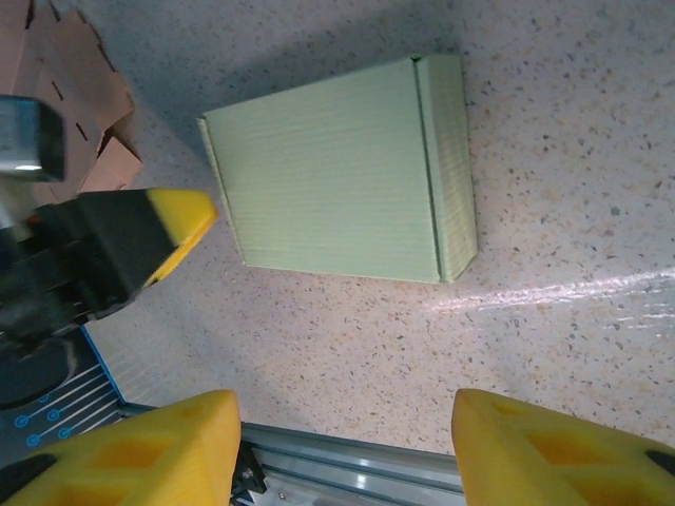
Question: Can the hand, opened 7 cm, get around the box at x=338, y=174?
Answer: No.

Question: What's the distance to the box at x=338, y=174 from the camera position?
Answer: It's roughly 20.5 cm from the lens.

